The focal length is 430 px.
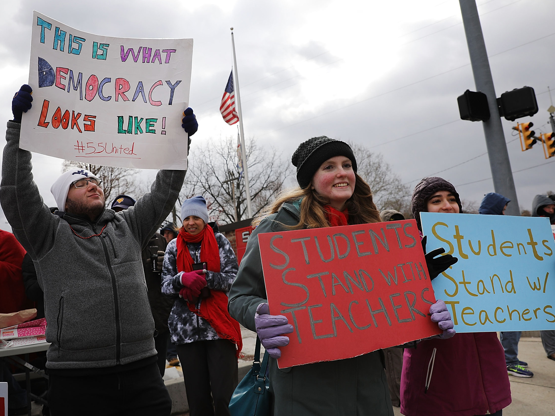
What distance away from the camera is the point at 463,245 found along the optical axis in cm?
227

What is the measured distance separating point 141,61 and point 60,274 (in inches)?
54.0

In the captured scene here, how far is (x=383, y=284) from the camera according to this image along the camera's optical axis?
73.1 inches

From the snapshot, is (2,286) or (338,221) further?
(2,286)

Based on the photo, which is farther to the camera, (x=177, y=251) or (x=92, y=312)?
(x=177, y=251)

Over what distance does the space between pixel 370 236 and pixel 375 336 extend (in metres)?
0.42

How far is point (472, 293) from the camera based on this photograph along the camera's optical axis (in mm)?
2180

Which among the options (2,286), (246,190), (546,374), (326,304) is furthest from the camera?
(246,190)

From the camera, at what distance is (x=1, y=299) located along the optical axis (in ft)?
12.7

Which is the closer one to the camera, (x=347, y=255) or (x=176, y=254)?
(x=347, y=255)

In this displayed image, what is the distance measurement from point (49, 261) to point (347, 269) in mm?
1554

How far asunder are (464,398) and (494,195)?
7.09 feet

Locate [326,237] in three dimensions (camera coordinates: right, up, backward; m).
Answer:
(0.20, -0.12, -1.81)

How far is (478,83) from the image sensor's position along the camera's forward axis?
598cm

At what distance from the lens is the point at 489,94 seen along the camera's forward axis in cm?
590

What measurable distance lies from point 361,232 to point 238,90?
18.3 m

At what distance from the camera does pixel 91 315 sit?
7.02 ft

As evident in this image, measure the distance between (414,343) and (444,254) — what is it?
482 mm

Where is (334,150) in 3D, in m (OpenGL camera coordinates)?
(0.26, 0.27, -2.04)

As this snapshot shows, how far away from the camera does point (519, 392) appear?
4566 millimetres

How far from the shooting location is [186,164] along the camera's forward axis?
263 cm

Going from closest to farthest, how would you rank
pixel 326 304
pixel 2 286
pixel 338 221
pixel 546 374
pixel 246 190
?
1. pixel 326 304
2. pixel 338 221
3. pixel 2 286
4. pixel 546 374
5. pixel 246 190

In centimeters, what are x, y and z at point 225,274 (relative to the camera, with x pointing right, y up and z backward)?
(-47, -59, -380)
